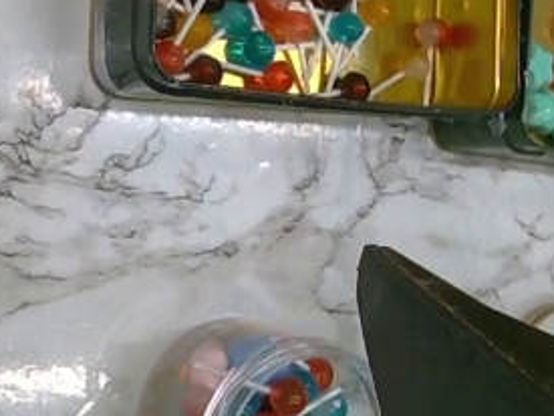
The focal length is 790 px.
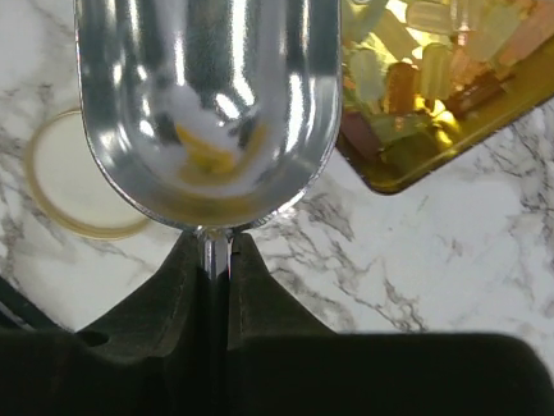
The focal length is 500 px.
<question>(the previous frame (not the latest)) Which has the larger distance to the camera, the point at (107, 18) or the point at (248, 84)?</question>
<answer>point at (248, 84)</answer>
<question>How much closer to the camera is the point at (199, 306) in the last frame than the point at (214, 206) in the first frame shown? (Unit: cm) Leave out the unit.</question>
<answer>23</answer>
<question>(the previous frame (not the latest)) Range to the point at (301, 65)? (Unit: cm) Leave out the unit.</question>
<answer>34</answer>
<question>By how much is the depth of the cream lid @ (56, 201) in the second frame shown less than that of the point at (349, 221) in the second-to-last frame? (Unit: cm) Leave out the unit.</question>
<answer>6</answer>
